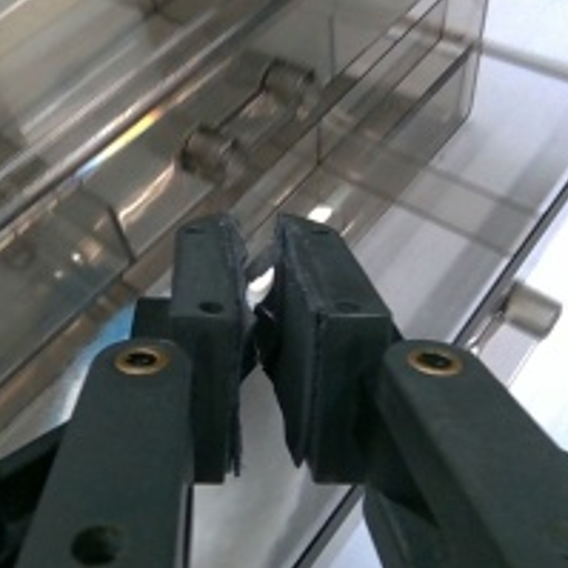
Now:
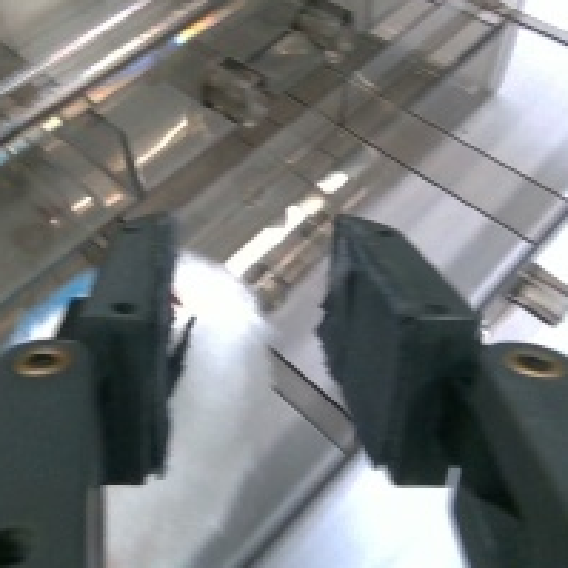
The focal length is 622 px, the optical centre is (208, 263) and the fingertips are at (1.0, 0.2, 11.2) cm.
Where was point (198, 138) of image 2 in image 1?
[180, 202]
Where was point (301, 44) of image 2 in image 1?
[269, 103]
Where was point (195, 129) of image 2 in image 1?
[177, 194]
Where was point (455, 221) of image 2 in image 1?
[438, 246]
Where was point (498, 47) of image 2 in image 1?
[464, 74]
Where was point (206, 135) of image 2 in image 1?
[188, 198]
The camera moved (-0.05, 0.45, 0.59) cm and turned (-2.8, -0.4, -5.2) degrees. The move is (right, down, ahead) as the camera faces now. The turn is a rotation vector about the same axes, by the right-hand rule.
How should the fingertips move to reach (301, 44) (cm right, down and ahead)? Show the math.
Same point in image 1: (269, 103)
Lens distortion: small
With the camera's turn undone = (269, 103) rotated by (2.8, 0.4, 5.2) degrees = (290, 77)
Shift in y = 77 - 44 = 33 px
Pixels from centre = 77 - 263 = -186 px
Depth = (focal length * move down - pixels from centre * move ahead) / shift = (622 * 0.45 - (-186) * 0.59) / 33 = (279.9 - (-109.74)) / 33 = 389.64 / 33 = 11.8 cm
Right of the camera = (x - centre x) * depth / focal length = (301 - 208) * 11.8 / 622 = 1.8 cm
Down from the camera = (y - centre y) * depth / focal length = (44 - 263) * 11.8 / 622 = -4.2 cm
From the fingertips = (right, down, depth) - fingertips = (1.8, -4.2, 11.8) - (1.0, 0.2, 11.2) = (0.8, -4.4, 0.6) cm
Would closing now pinch that exact spot? no
